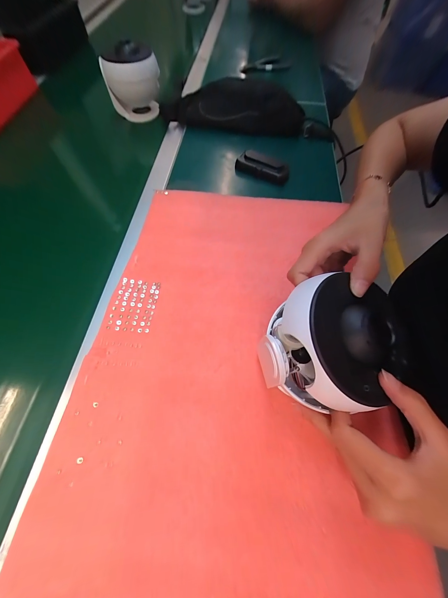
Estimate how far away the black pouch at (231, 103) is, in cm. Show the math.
Edges: (159, 104), (303, 122)
Physical size ≈ 34.1 cm
Size in the image = √((303 - 159)² + (122 - 104)²) = 145 px
Focal length ≈ 220 px
Depth = focal length × physical size / size in the image = 220 × 34.1 / 145 = 51.7 cm
